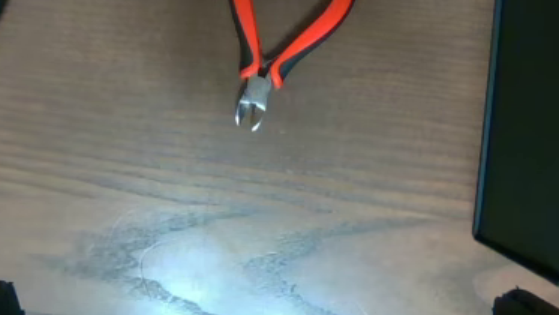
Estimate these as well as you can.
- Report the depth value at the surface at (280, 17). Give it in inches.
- approx. 10.8 inches
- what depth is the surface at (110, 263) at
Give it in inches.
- approx. 10.9 inches
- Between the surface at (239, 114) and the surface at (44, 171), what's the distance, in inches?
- approx. 4.5 inches
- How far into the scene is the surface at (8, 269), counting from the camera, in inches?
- approx. 10.7 inches
